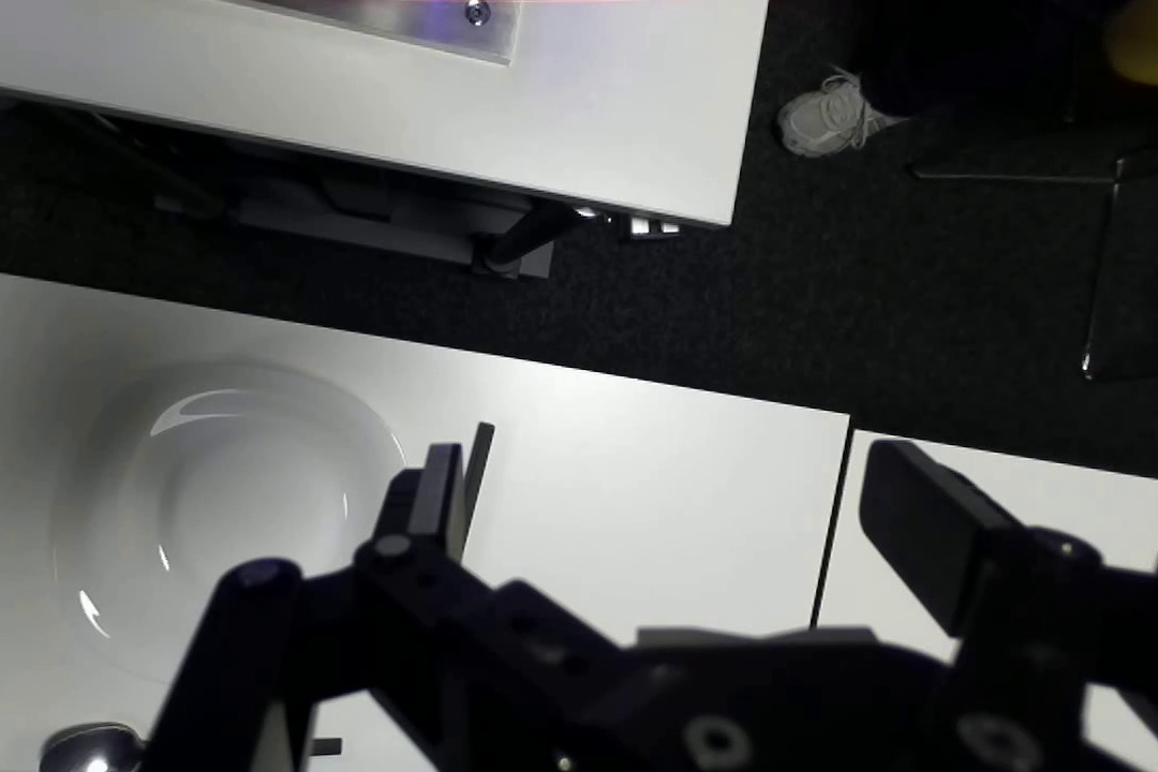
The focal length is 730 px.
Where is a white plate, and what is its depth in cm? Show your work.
Position in the image: (236, 462)
Opposite edges: (57, 593), (354, 397)
Apparent size = √((354 - 57)² + (593 - 397)²) = 356 px
Real size ≈ 23.3 cm
Distance from the camera = focal length · real size / apparent size = 730 · 23.3 / 356 = 47.8 cm
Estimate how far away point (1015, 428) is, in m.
1.477
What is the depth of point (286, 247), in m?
1.257
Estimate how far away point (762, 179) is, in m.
1.375
